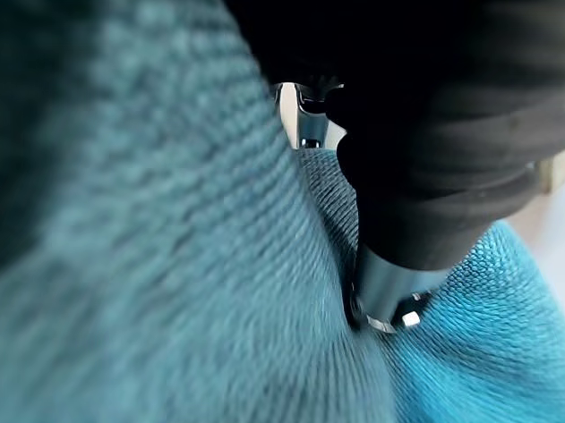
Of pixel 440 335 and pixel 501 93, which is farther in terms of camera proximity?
pixel 440 335

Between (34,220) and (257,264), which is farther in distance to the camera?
(257,264)

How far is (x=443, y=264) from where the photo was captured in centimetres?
6.9

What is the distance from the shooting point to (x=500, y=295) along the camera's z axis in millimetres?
88

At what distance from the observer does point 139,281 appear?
0.149 ft

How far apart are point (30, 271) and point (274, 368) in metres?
0.05

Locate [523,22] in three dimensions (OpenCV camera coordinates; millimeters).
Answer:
(33, -26, 38)

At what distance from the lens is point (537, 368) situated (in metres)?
0.08

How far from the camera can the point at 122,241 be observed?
0.145 ft

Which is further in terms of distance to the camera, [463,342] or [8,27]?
[463,342]

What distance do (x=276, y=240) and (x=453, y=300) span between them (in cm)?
6.6

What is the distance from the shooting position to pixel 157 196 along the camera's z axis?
0.05m

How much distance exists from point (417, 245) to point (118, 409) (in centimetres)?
6.5

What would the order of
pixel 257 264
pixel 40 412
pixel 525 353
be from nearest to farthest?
pixel 40 412 < pixel 257 264 < pixel 525 353

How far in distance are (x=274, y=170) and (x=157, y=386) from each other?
0.05 metres

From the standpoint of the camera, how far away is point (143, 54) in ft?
0.15

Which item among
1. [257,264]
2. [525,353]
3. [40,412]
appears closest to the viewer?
[40,412]

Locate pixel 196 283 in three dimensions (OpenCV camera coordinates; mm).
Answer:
(-15, 13, 50)

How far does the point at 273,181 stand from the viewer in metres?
0.07

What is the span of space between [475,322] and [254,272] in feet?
0.25

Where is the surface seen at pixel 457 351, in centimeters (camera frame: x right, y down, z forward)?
(5.5, 4.4, 8.5)

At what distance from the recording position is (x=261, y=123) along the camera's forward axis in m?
0.06

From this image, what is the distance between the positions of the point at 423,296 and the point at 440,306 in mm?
22
